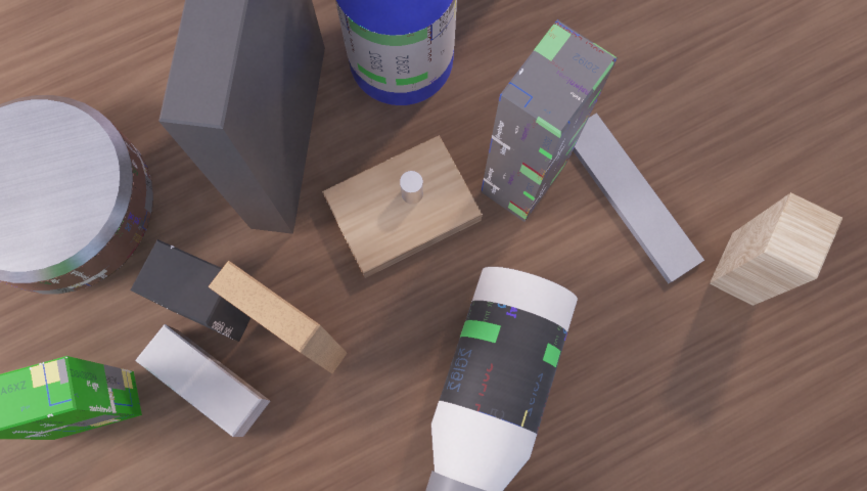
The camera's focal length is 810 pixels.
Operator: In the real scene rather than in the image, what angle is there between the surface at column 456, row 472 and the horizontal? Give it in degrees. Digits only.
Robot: 32
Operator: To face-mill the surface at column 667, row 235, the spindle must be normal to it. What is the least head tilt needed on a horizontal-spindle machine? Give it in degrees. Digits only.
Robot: 90
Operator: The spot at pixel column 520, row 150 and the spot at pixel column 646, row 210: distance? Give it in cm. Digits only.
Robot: 9.7
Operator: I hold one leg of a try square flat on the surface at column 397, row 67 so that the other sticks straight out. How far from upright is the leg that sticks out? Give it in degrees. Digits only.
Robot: 90
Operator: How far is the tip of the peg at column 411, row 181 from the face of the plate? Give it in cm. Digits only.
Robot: 1.8
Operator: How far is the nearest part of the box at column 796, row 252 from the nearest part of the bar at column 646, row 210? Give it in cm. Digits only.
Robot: 0.7
